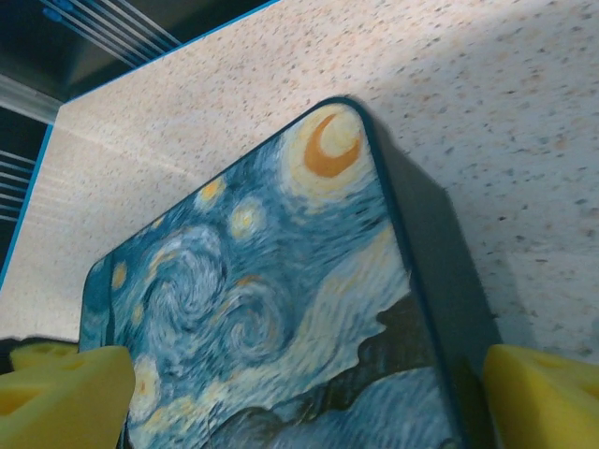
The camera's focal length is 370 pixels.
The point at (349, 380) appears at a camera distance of 3.2 inches.
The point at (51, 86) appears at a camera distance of 24.0 inches.
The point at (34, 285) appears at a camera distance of 19.1 inches.
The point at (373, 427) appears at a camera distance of 3.0 inches.
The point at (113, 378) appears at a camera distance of 3.4 inches.
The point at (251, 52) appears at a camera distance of 11.1 inches.
